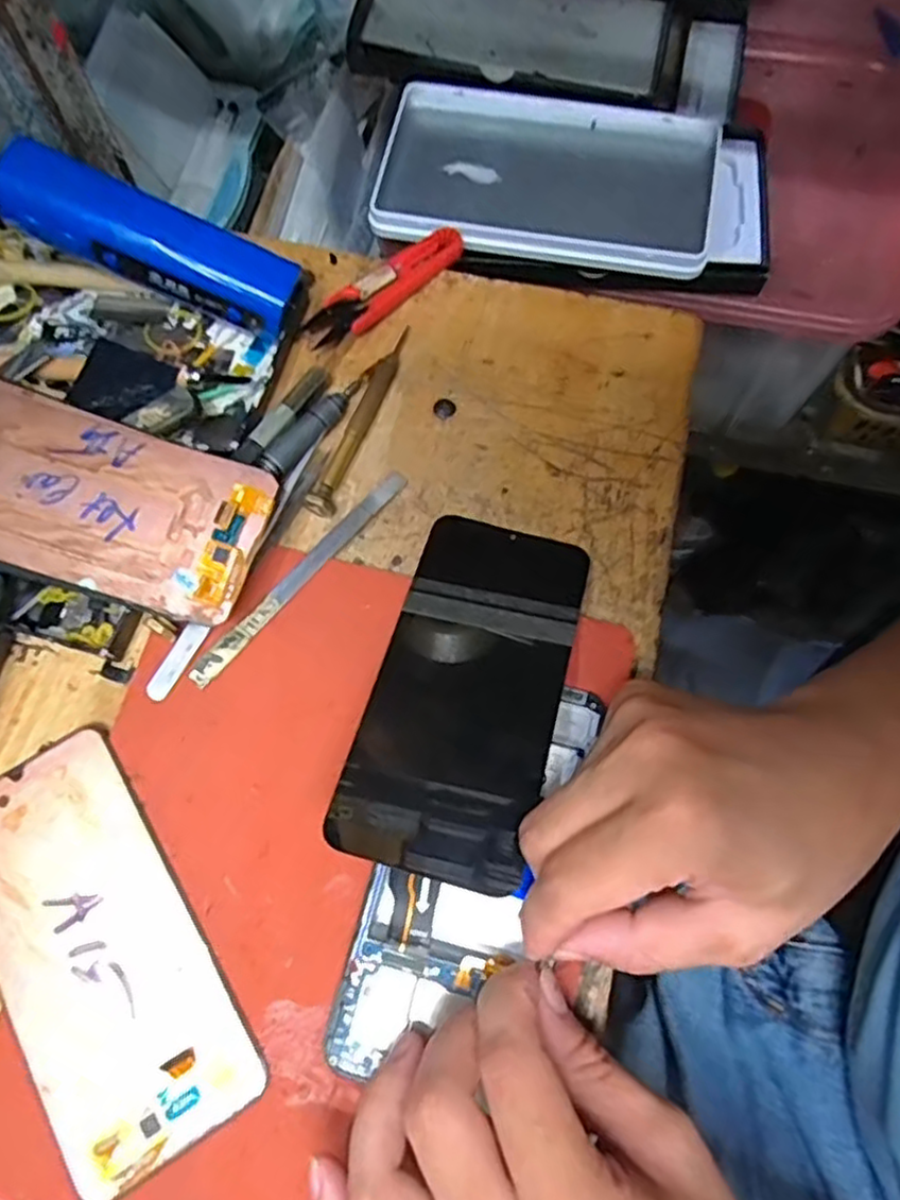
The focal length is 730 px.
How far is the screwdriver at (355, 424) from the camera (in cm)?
34.3
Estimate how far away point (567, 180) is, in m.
0.388
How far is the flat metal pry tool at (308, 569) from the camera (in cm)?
32.0
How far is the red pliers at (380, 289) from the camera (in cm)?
37.3
